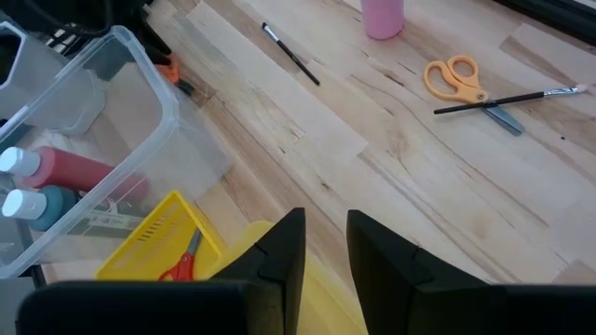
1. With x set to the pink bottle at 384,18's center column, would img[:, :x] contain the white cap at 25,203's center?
yes
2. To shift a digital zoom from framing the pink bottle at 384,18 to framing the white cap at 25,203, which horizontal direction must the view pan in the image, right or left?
left
